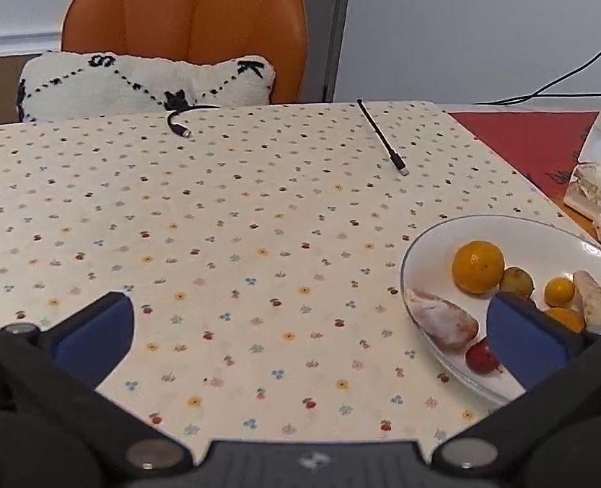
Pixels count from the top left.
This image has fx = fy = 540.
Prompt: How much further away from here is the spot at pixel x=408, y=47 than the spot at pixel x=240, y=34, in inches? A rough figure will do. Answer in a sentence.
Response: The offset in depth of the spot at pixel x=408, y=47 relative to the spot at pixel x=240, y=34 is 23in.

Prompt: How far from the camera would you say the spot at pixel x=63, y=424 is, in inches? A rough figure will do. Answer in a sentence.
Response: The z-distance from the camera to the spot at pixel x=63, y=424 is 3in.

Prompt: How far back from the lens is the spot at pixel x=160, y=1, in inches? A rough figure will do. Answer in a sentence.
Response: The distance between the lens and the spot at pixel x=160, y=1 is 36in.

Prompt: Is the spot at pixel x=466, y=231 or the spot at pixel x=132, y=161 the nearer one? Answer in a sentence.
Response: Comparing the spot at pixel x=466, y=231 with the spot at pixel x=132, y=161, the nearer to the camera is the spot at pixel x=466, y=231.

